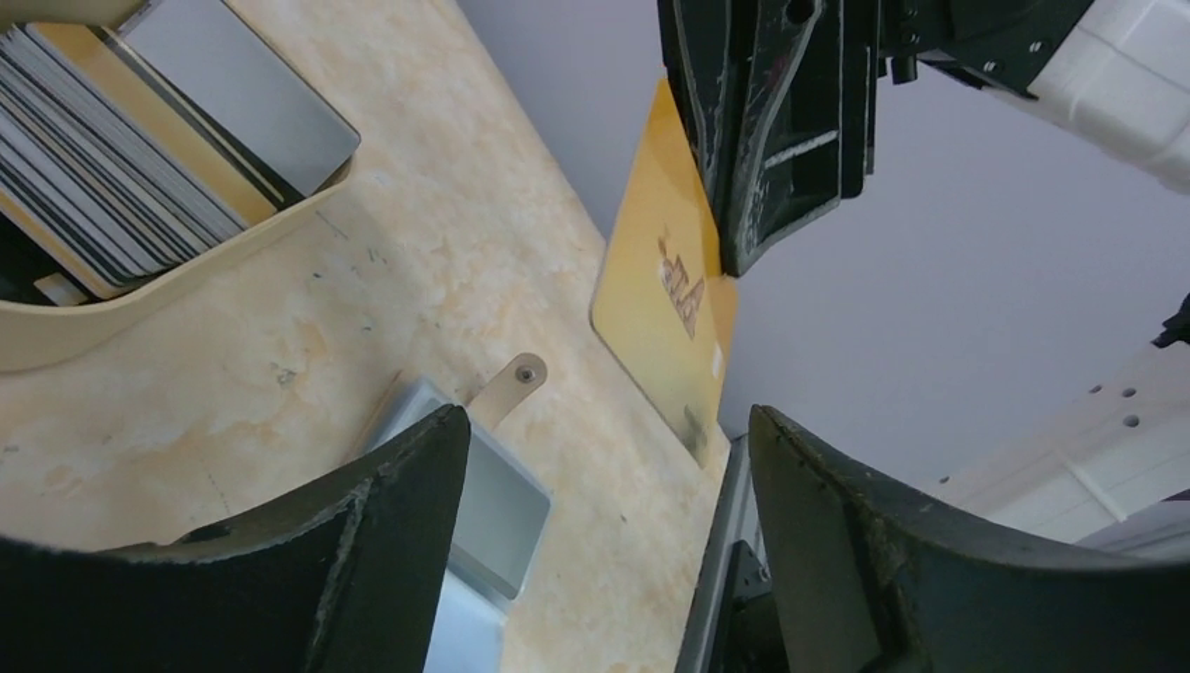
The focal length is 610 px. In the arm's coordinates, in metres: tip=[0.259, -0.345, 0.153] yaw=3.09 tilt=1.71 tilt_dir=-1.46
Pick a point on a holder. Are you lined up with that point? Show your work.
Holder: at (84, 337)
Spot straight below the gripper: (604, 415)
Gap right in the picture ~ -0.096 m
Gap up in the picture ~ 0.031 m
Picture right, in the arm's axes = (cos(yaw), sin(yaw)) = (cos(3.09), sin(3.09)) = (-0.999, 0.052)
Picture up, in the arm's axes = (-sin(yaw), cos(yaw)) = (-0.052, -0.999)
Move = gap right * picture right + gap up * picture up = -0.096 * (-0.999, 0.052) + 0.031 * (-0.052, -0.999) = (0.094, -0.036) m
Target = tip + move = (0.259, -0.345) + (0.094, -0.036) = (0.353, -0.381) m
Length of the move = sqrt(0.094**2 + (-0.036)**2) = 0.101 m
Lined up (within 0.02 m)? 0.101 >= 0.02, so no
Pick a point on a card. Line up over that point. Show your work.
Card: at (660, 281)
Spot straight below the gripper: (604, 415)
Gap right in the picture ~ -0.021 m (measured in the arm's xy plane; from this camera angle, the point appears right of the landing spot)
Gap up in the picture ~ 0.004 m
Picture right, in the arm's axes = (cos(yaw), sin(yaw)) = (cos(3.09), sin(3.09)) = (-0.999, 0.052)
Picture up, in the arm's axes = (-sin(yaw), cos(yaw)) = (-0.052, -0.999)
Move = gap right * picture right + gap up * picture up = -0.021 * (-0.999, 0.052) + 0.004 * (-0.052, -0.999) = (0.021, -0.005) m
Target = tip + move = (0.259, -0.345) + (0.021, -0.005) = (0.280, -0.350) m
Length of the move = sqrt(0.021**2 + (-0.005)**2) = 0.022 m
Lined up already (within 0.02 m)? 0.022 >= 0.02, so no
